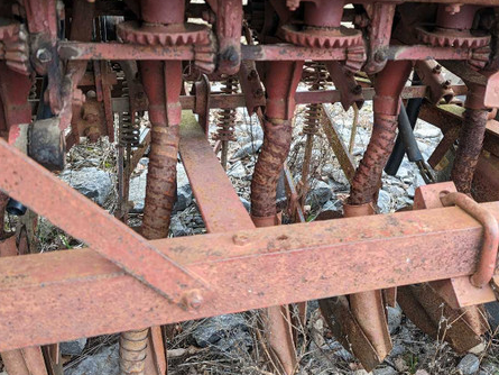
**The gray stone at 223,332: how long in feet?**
The physical length of the gray stone at 223,332 comes to roughly 0.3 feet.

**What distance is the gray stone at 223,332 from the camera at in feet?**
The distance from the camera to the gray stone at 223,332 is 4.6 feet.

**Not the pixel distance, the real one: how far is the coil spring at 314,108 from the gray stone at 223,332 in feet?**
The real-world distance between the coil spring at 314,108 and the gray stone at 223,332 is approximately 1.6 feet.

